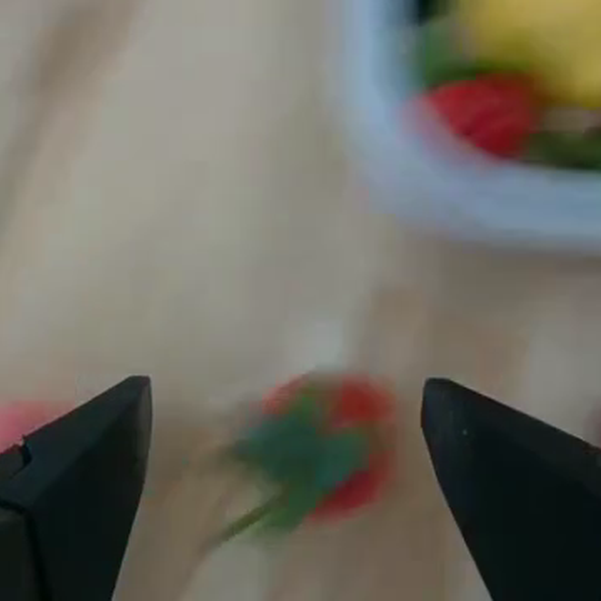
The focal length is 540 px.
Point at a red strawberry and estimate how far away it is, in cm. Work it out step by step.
Pixel: (486, 106)
Edge pixels: (444, 85), (532, 129)
Apparent size = sqrt((532 - 444)^2 + (129 - 85)^2) = 98 px
True size ≈ 2.4 cm
Distance from the camera = focal length * true size / apparent size = 540 * 2.4 / 98 = 13.2 cm
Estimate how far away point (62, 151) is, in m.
0.153
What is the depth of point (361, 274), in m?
0.150
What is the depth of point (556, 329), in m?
0.149
